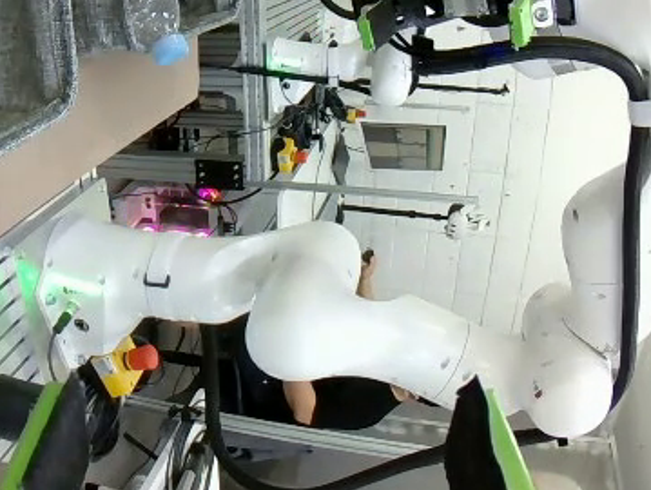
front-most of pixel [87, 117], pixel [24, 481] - Pixel [24, 481].
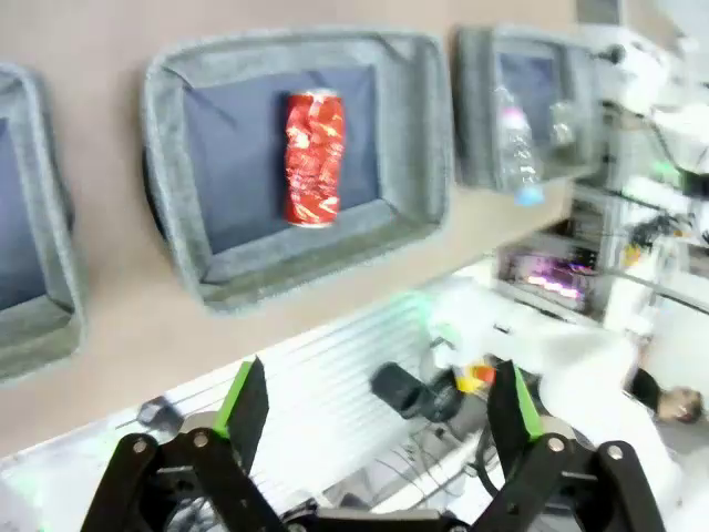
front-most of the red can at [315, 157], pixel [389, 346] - The red can at [315, 157].
